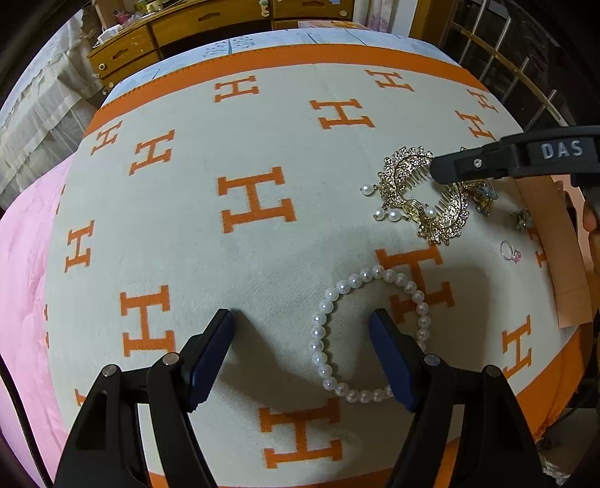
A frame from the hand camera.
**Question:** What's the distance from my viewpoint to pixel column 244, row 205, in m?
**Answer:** 0.142m

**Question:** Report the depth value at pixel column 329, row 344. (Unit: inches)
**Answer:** 4.6in

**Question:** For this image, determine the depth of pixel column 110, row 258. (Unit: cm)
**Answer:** 13.2cm

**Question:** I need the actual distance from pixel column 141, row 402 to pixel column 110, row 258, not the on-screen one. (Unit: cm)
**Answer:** 12.1cm

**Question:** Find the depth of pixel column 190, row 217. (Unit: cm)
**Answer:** 14.0cm

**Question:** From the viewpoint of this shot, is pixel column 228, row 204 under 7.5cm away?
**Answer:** no

